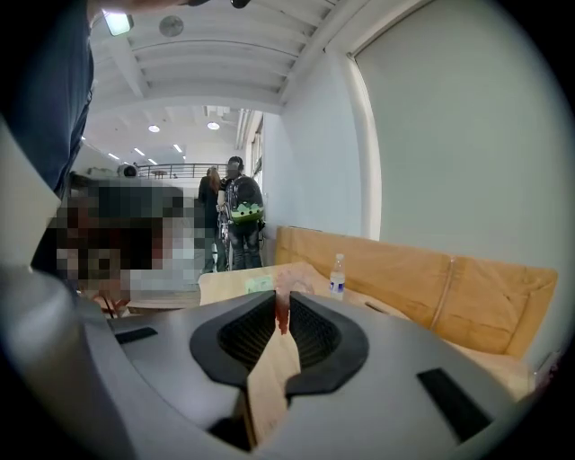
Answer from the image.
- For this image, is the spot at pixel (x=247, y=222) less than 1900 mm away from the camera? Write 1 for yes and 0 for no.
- 1
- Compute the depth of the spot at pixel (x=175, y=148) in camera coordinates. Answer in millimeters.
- It's roughly 4979 mm from the lens.
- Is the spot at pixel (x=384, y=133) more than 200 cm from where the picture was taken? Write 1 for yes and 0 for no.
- 0
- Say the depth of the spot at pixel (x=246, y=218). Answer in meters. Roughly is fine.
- Depth: 1.20 m.
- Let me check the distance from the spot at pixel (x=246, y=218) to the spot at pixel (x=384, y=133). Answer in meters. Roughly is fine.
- That's roughly 1.24 m.
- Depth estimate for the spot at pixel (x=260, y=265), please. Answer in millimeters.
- Somewhere near 1571 mm.
